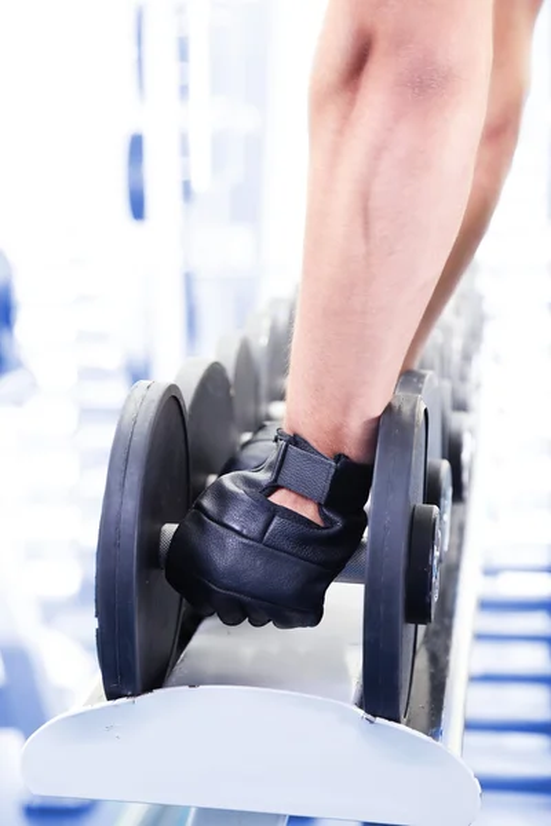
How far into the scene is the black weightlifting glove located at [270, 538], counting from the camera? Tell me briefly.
The distance between the lens and the black weightlifting glove located at [270, 538] is 99.9 cm.
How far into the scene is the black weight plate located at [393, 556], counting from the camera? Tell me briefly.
The distance between the lens and the black weight plate located at [393, 556] is 95.7 cm.
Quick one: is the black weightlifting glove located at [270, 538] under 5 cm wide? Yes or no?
no
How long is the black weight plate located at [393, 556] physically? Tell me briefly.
Lengthwise, the black weight plate located at [393, 556] comes in at around 21.0 cm.
